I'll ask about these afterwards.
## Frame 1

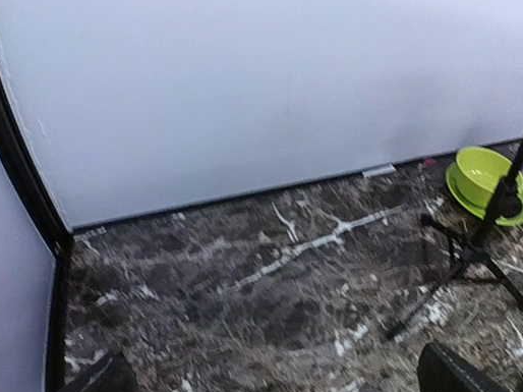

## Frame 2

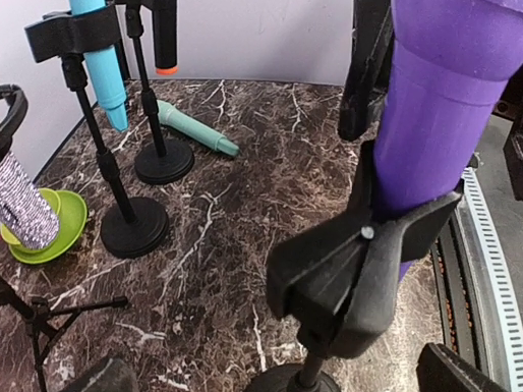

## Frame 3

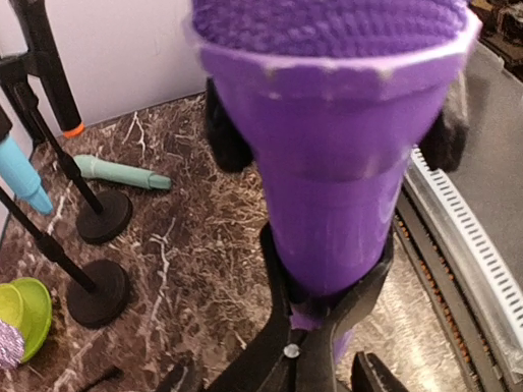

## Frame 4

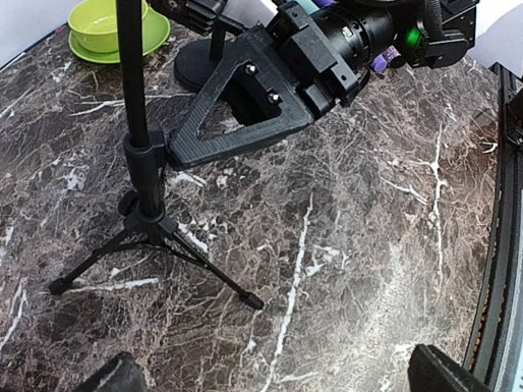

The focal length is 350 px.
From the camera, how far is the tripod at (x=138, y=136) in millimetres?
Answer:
173
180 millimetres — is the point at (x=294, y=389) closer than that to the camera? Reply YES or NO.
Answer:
NO
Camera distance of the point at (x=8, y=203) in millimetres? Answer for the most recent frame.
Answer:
303
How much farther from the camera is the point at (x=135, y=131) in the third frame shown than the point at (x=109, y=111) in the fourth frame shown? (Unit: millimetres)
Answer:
342
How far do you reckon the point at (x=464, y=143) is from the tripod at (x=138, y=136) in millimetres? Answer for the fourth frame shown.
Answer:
492
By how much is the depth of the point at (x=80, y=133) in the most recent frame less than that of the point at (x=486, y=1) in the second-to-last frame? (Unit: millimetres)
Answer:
2070
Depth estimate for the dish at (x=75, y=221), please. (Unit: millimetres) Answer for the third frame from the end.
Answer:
507
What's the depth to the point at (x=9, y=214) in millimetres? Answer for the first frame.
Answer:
347
